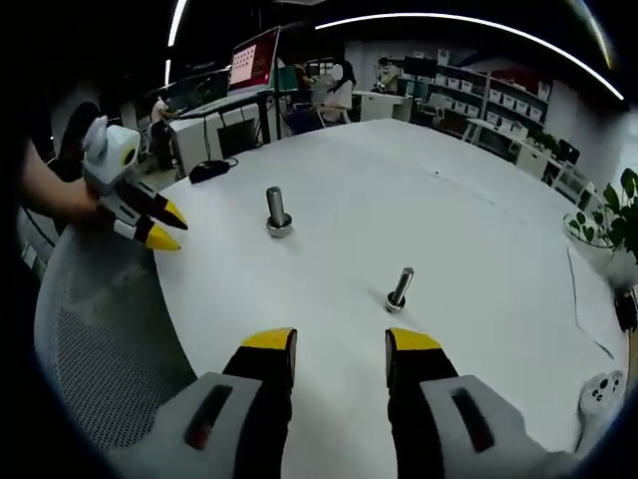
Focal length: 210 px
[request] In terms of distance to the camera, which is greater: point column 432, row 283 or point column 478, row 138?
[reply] Point column 478, row 138
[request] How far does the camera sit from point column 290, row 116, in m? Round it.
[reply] About 2.15 metres
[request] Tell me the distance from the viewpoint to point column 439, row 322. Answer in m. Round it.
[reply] About 0.19 metres
